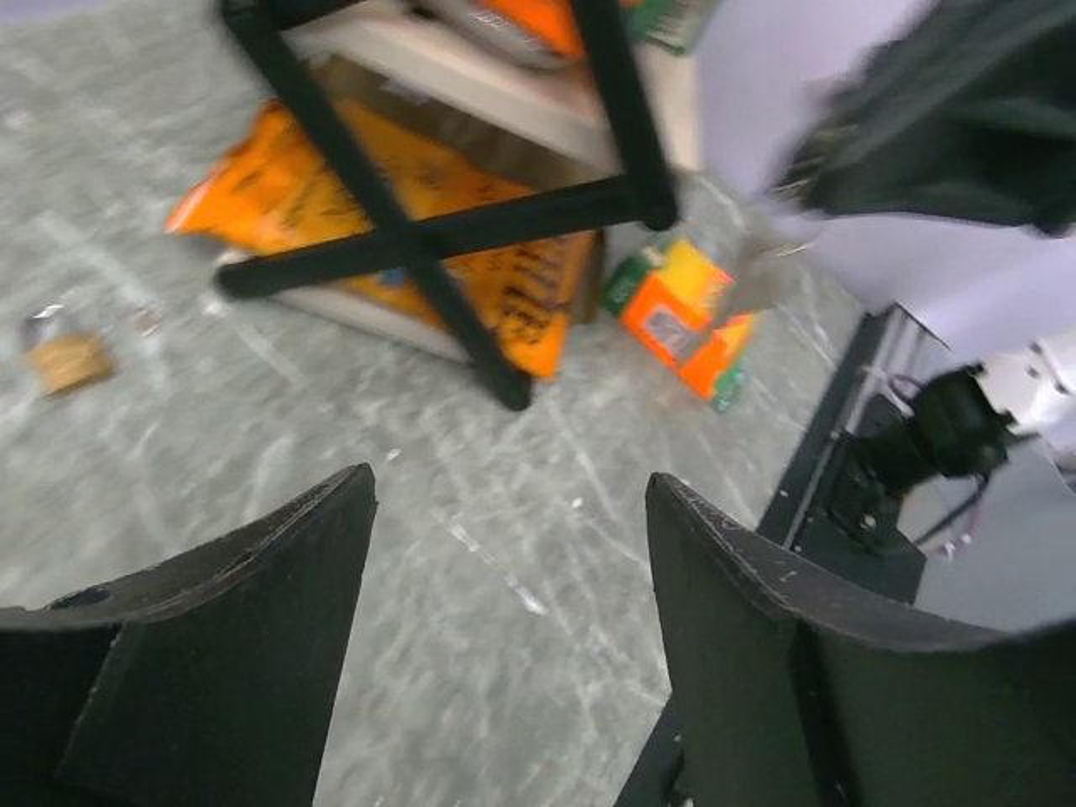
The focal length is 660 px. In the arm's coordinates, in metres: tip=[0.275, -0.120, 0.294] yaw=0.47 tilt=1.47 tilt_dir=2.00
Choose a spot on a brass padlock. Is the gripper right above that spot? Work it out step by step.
Brass padlock: pixel (69, 357)
Spot straight below the gripper: (336, 690)
Error right in the picture ≈ -0.189 m
Error up in the picture ≈ 0.165 m
Picture right, in the arm's axes = (cos(yaw), sin(yaw)) = (cos(0.47), sin(0.47)) = (0.892, 0.453)
Picture up, in the arm's axes = (-sin(yaw), cos(yaw)) = (-0.453, 0.892)
Move = error right × picture right + error up × picture up = -0.189 × (0.892, 0.453) + 0.165 × (-0.453, 0.892) = (-0.243, 0.062) m
Target = tip + move = (0.275, -0.120) + (-0.243, 0.062) = (0.032, -0.058) m
Distance to move = √((-0.243)² + 0.062²) = 0.251 m
Lined up (within 0.02 m)? 0.251 ≥ 0.02, so no
